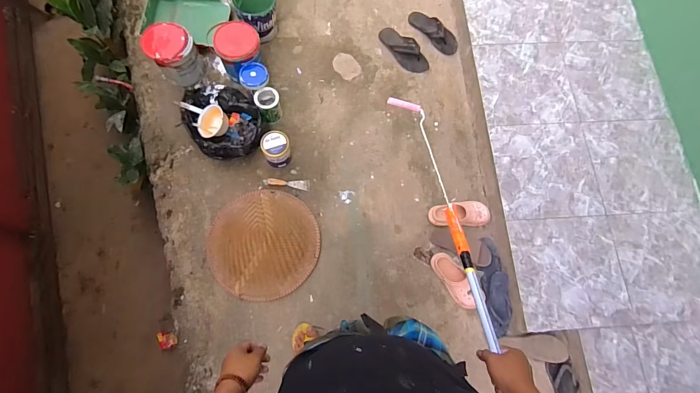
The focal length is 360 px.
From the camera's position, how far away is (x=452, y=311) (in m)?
1.365

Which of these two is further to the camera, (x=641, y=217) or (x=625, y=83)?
(x=625, y=83)

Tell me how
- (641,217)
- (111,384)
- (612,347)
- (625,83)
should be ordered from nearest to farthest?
(612,347), (641,217), (625,83), (111,384)

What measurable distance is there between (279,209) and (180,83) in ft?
2.375

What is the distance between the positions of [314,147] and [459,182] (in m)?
0.643

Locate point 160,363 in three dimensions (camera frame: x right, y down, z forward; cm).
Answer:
(-112.9, 99.9, 214.3)

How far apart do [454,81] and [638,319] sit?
1174 millimetres

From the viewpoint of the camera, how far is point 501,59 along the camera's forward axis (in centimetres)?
156.9

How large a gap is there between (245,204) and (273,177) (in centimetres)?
16.1

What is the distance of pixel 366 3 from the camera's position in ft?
5.893

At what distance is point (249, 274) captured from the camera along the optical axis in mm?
1300

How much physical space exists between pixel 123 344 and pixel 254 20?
1.961 metres

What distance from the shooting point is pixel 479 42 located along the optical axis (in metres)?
1.586

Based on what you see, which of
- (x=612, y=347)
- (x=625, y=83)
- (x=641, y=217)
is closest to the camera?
(x=612, y=347)

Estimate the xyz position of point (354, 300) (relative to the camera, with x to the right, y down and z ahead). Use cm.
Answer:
(1.7, 39.0, 134.9)

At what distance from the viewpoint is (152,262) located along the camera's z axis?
2265 mm

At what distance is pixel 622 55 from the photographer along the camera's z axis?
160.5 cm

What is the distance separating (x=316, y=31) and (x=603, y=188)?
142.1cm

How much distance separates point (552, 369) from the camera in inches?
51.15

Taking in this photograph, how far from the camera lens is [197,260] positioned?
1363 millimetres

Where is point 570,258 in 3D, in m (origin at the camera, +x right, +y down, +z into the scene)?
(0.816, 0.229, 1.328)

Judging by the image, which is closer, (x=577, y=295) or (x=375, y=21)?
(x=577, y=295)
